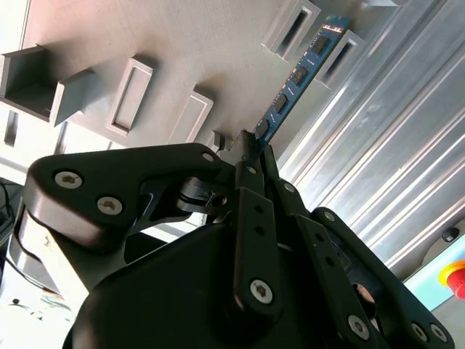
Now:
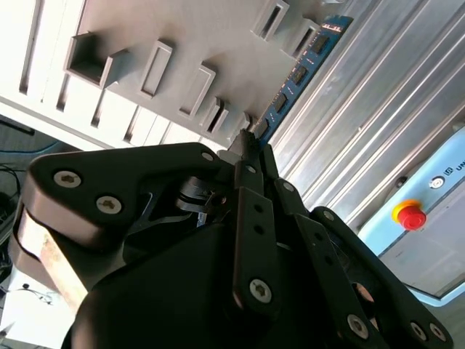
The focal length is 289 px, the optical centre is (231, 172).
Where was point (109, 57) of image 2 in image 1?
[60, 83]
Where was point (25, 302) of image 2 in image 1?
[14, 318]
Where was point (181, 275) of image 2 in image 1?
on the gripper
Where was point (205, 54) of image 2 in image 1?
[200, 76]
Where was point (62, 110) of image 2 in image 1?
[12, 144]
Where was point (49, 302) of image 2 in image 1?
[40, 318]
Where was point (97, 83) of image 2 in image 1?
[45, 117]
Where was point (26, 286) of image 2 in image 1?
[16, 301]
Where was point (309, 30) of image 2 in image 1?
[347, 45]
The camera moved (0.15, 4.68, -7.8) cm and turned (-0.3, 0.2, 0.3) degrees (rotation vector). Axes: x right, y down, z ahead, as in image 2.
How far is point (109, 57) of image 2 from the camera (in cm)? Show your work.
In image 1: (60, 83)
Lens distortion: small
With the camera's turn undone = (60, 83) rotated by (0.3, -0.2, -0.3) degrees = (58, 82)
Parallax in x = 58 − 109 = -51 px
Pixels from centre = 58 − 231 = -173 px
Depth = (focal length × move right − pixels from centre × move ahead) ÷ parallax = (289 × 0.15 − (-173) × (-7.8)) ÷ (-51) = (43.35 − 1349.4) ÷ (-51) = -1306.05 ÷ (-51) = 25.6 cm
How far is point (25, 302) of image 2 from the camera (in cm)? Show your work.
In image 1: (14, 318)
Lens distortion: small
With the camera's turn undone = (14, 318) rotated by (0.3, -0.2, -0.3) degrees = (14, 318)
Parallax in y = 318 − 302 = 16 px
Pixels from centre = 318 − 172 = 146 px
Depth = (focal length × move down − pixels from centre × move ahead) ÷ parallax = (289 × 4.68 − 146 × (-7.8)) ÷ 16 = (1352.52 − (-1138.8)) ÷ 16 = 2491.32 ÷ 16 = 155.7 cm
